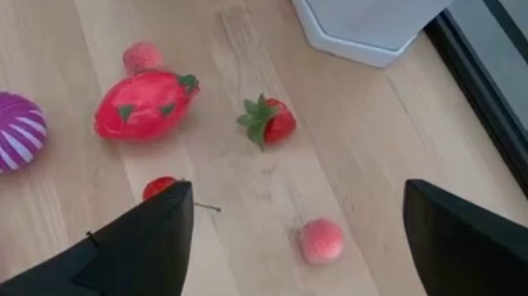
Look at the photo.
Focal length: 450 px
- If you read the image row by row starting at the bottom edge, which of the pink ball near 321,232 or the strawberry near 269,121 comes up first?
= the pink ball
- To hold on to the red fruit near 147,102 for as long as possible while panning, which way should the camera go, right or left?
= left
